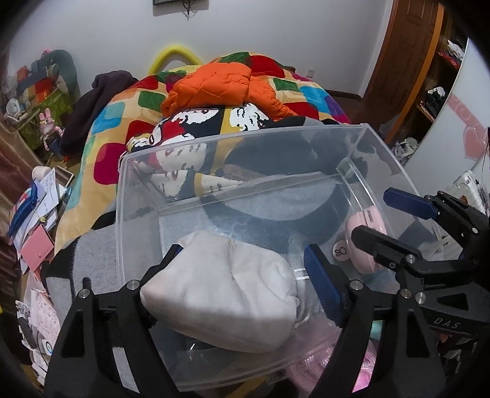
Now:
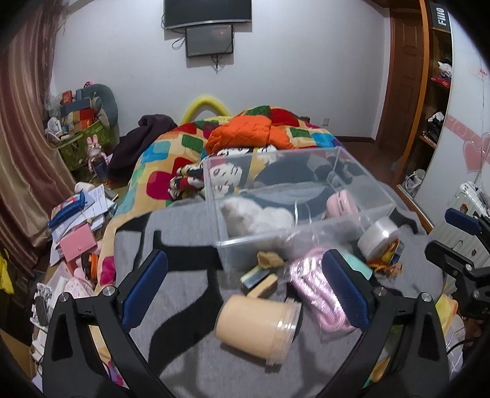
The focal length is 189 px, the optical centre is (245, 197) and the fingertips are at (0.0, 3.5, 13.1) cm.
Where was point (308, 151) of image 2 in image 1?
[315, 128]
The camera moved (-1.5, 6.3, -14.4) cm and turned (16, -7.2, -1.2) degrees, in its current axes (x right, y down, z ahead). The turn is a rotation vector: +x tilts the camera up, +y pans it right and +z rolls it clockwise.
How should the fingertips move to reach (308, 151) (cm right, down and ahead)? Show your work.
Match in image 1: (315, 128)
Lens distortion: large, but it mostly cancels out here
Corrected for the turn = (315, 128) rotated by (-16, 7.2, 1.2) degrees = (339, 183)
Shift in y = 183 - 151 = 32 px
Pixels from centre = 183 - 197 = -14 px
Depth = (focal length * move down - pixels from centre * move ahead) / shift = (189 * 6.3 - (-14) * (-14.4)) / 32 = (1190.7 - 201.6) / 32 = 989.1 / 32 = 30.9 cm
Right of the camera: about 11.1 cm
Down from the camera: about -8.1 cm
From the fingertips = (right, down, depth) - fingertips = (11.1, -8.1, 30.9) - (0.0, 3.5, 13.1) = (11.1, -11.6, 17.8) cm
Between the fingers? no
